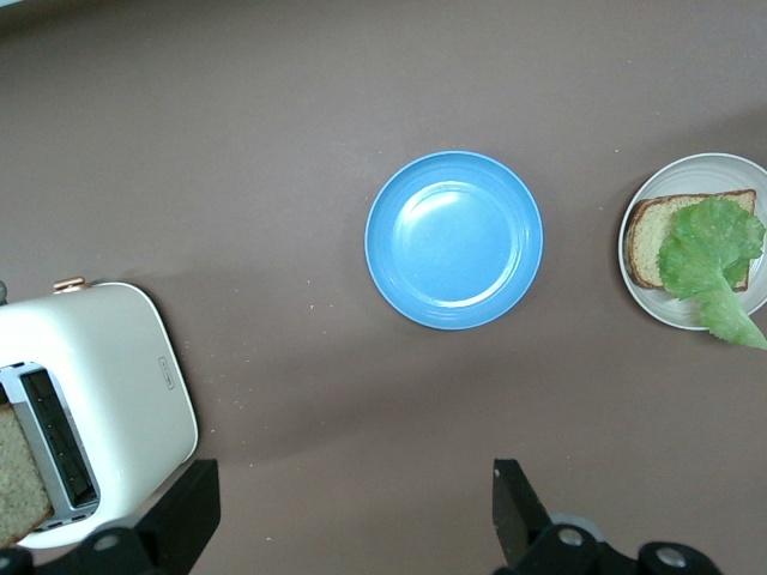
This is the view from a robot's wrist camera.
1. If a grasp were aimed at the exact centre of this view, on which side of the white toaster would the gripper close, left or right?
right
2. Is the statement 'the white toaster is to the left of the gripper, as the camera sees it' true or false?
true
